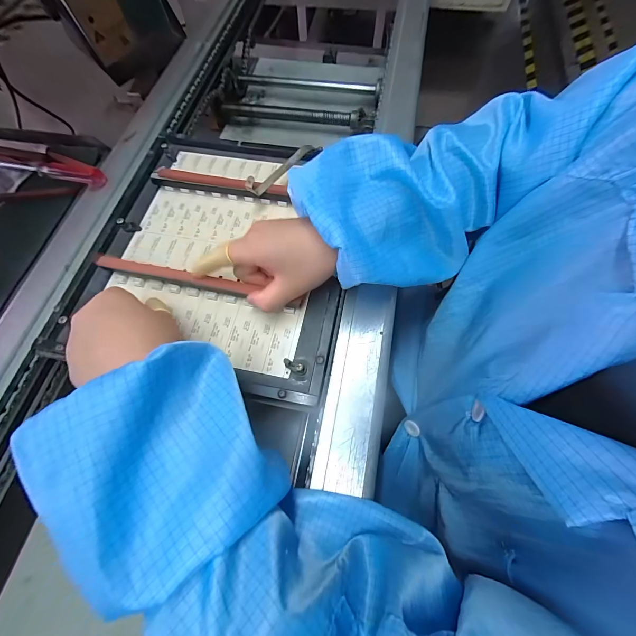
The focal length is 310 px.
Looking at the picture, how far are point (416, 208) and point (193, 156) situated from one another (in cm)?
29.9

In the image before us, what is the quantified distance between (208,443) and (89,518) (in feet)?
0.188

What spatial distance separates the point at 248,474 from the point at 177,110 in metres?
0.492

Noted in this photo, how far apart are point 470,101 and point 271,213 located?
219.4 centimetres

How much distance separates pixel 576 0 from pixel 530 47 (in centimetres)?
45.1

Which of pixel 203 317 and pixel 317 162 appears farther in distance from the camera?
pixel 203 317

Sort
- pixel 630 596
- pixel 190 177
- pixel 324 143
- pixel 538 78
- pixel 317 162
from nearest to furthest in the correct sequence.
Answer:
pixel 630 596 → pixel 317 162 → pixel 190 177 → pixel 324 143 → pixel 538 78

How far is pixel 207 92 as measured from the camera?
1.611ft

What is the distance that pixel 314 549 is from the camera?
0.206 metres

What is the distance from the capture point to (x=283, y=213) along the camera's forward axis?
1.174ft

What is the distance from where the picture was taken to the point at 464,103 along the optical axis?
6.184ft

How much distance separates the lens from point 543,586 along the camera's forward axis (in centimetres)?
17.0

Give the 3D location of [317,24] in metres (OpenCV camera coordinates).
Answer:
(-0.001, -1.021, 1.069)

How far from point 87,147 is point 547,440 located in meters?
0.558

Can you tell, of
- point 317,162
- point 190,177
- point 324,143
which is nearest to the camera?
point 317,162

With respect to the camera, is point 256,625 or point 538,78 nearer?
point 256,625

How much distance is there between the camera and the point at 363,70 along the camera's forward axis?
635 millimetres

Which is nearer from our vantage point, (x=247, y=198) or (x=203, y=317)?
(x=203, y=317)

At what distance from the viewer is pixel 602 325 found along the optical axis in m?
0.168

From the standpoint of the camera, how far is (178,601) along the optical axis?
0.142 meters

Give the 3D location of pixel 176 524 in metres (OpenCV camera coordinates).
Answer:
(-0.068, 0.100, 0.149)

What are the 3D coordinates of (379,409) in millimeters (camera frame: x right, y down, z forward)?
(51, 76, 256)

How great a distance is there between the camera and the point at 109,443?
5.71 inches
